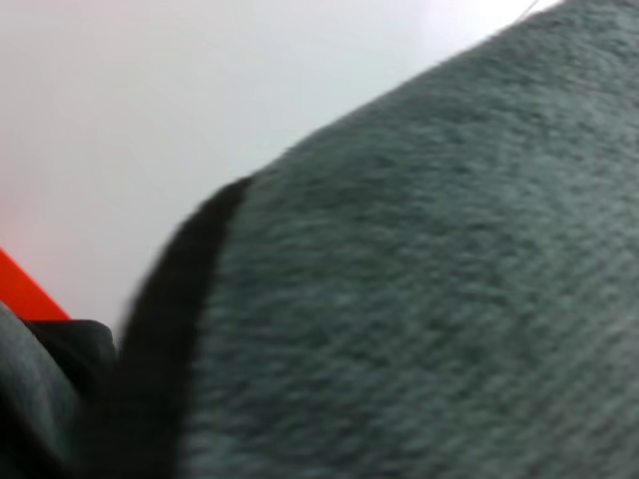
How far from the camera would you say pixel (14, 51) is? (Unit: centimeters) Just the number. 33.2
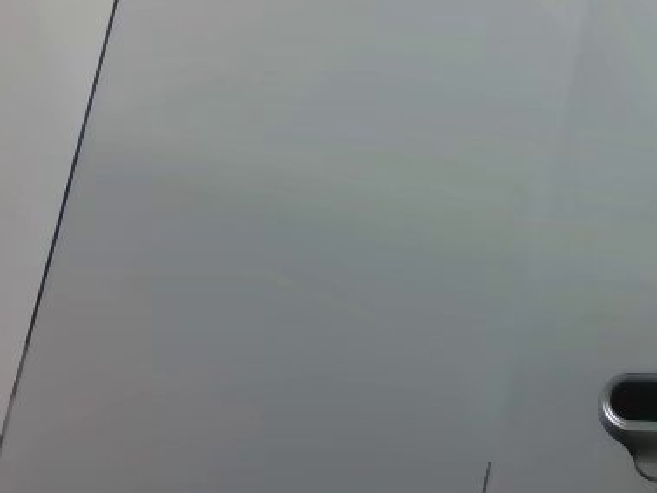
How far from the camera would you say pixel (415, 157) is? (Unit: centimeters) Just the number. 83.2
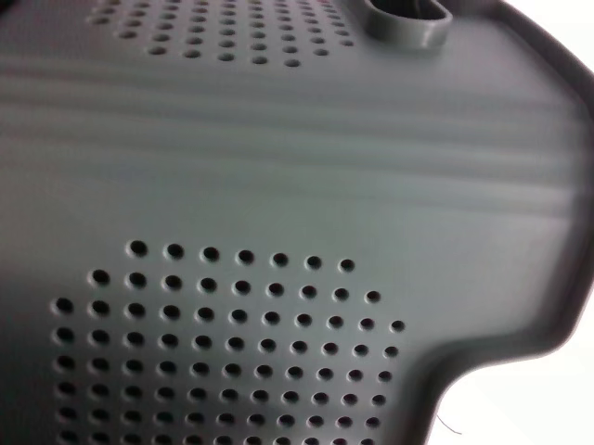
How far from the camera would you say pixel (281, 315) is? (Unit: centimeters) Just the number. 16.9
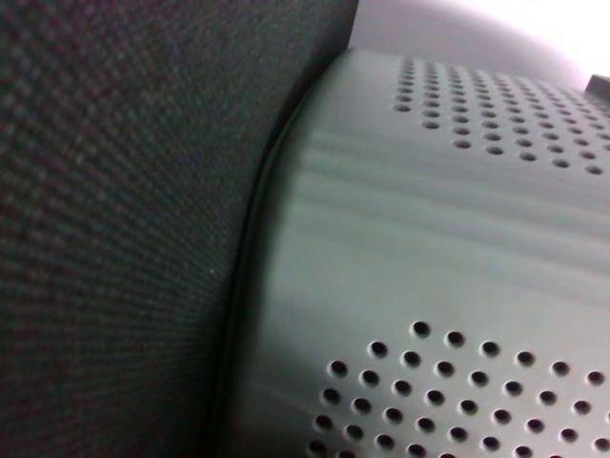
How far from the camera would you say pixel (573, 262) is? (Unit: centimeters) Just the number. 15.7
